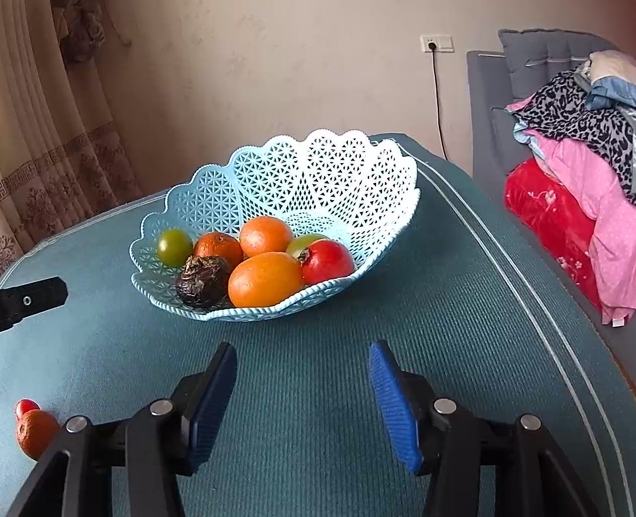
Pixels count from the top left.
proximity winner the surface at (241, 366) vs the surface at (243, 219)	surface at (241, 366)
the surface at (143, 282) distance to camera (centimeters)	17.2
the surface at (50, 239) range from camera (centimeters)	45.9
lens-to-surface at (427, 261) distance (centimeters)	21.1
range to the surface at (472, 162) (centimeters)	149.9
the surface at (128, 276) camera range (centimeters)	27.2
